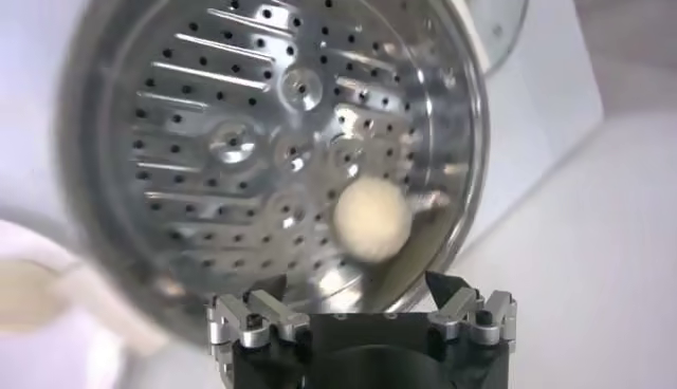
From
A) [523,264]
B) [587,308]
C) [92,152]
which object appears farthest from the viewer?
[523,264]

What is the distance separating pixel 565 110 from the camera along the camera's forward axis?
615 millimetres

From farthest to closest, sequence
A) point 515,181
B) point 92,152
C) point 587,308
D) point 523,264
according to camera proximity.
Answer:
1. point 515,181
2. point 523,264
3. point 587,308
4. point 92,152

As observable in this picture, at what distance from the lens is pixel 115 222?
25.1cm

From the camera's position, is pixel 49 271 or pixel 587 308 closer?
pixel 49 271

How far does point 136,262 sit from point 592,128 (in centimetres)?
76.3

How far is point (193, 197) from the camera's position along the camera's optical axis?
284mm

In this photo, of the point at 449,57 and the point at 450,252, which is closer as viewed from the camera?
the point at 449,57

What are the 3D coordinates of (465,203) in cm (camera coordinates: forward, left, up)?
(31.5, -11.3, -0.2)

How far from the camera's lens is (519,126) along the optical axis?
0.583m

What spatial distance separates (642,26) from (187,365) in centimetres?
123.0

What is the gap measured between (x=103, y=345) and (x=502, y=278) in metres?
0.535

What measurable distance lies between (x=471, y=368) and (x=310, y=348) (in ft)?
0.210

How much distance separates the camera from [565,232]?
1.735 ft

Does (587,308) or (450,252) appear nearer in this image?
(450,252)

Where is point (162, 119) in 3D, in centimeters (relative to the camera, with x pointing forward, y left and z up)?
(26.4, 13.6, 6.2)

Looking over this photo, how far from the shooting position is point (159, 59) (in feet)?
0.838

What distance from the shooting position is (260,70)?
0.285 metres

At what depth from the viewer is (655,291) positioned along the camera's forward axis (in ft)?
1.324

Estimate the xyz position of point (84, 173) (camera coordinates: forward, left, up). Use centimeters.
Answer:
(20.6, 15.4, 1.6)

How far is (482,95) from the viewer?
0.279 m

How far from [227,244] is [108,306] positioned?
9.8cm

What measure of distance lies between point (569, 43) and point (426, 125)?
446 millimetres
